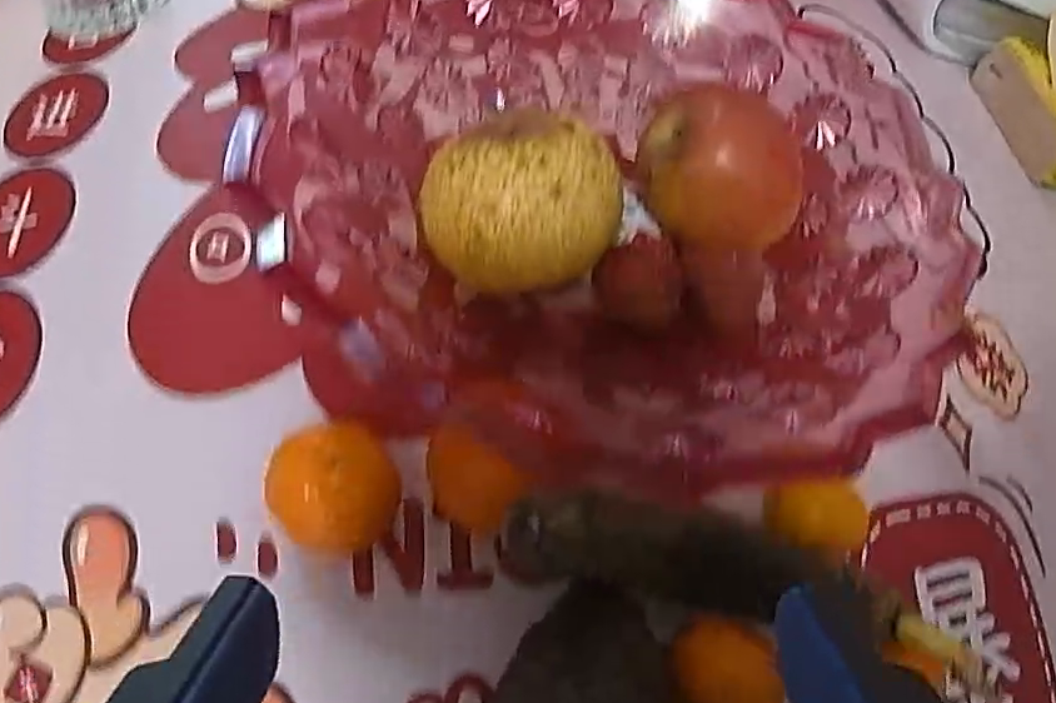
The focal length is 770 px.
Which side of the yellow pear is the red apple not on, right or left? left
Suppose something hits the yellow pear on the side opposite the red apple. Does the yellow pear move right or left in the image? right
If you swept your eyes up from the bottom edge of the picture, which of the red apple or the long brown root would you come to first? the long brown root
